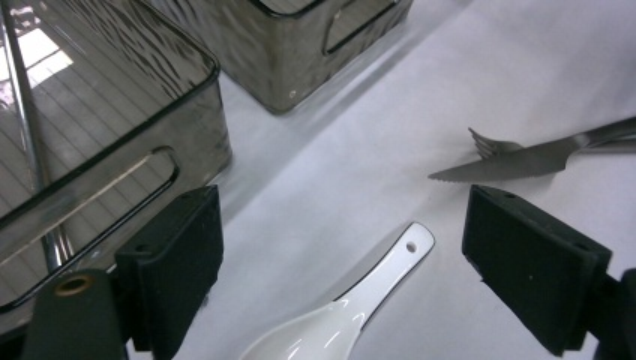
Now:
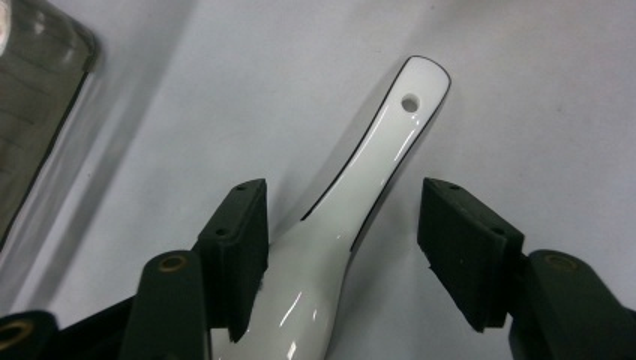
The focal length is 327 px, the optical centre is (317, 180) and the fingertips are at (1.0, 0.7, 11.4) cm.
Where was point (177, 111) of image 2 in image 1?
[266, 212]
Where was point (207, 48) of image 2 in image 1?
[296, 181]
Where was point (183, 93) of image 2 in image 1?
[273, 202]
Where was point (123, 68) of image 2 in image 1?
[240, 176]
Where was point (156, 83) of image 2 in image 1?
[258, 191]
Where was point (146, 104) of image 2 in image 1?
[247, 201]
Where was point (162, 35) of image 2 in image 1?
[271, 165]
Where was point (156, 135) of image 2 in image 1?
[247, 222]
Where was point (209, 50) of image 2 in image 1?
[296, 182]
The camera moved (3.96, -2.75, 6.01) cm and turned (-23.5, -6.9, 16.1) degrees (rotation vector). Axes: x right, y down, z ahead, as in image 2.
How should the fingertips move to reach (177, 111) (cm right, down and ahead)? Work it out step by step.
Match in image 1: (266, 212)
Lens distortion: small
Corrected for the turn = (266, 212) rotated by (23.5, 6.9, -16.1) degrees = (296, 84)
Shift in x = 296 - 177 = 119 px
Pixels from centre = 296 - 317 = -21 px
Depth = (focal length * move right - pixels from centre * move ahead) / shift = (327 * 3.96 - (-21) * 6.01) / 119 = (1294.92 - (-126.21)) / 119 = 1421.13 / 119 = 11.9 cm
Right of the camera = (x - centre x) * depth / focal length = (177 - 317) * 11.9 / 327 = -5.1 cm
Down from the camera = (y - centre y) * depth / focal length = (111 - 180) * 11.9 / 327 = -2.5 cm
Offset = (right, down, depth) - fingertips = (-5.1, -2.5, 11.9) - (1.0, 0.7, 11.4) = (-6.1, -3.2, 0.5) cm
Between the fingers? no
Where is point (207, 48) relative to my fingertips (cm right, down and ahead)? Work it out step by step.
Match in image 1: (296, 181)
Lens distortion: small
Corrected for the turn = (296, 181) rotated by (23.5, 6.9, -16.1) degrees = (316, 42)
Shift in x = 316 - 207 = 109 px
Pixels from centre = 316 - 317 = -1 px
Depth = (focal length * move right - pixels from centre * move ahead) / shift = (327 * 3.96 - (-1) * 6.01) / 109 = (1294.92 - (-6.01)) / 109 = 1300.93 / 109 = 11.9 cm
Right of the camera = (x - centre x) * depth / focal length = (207 - 317) * 11.9 / 327 = -4.0 cm
Down from the camera = (y - centre y) * depth / focal length = (48 - 180) * 11.9 / 327 = -4.8 cm
Offset = (right, down, depth) - fingertips = (-4.0, -4.8, 11.9) - (1.0, 0.7, 11.4) = (-5.0, -5.5, 0.5) cm
Between the fingers? no
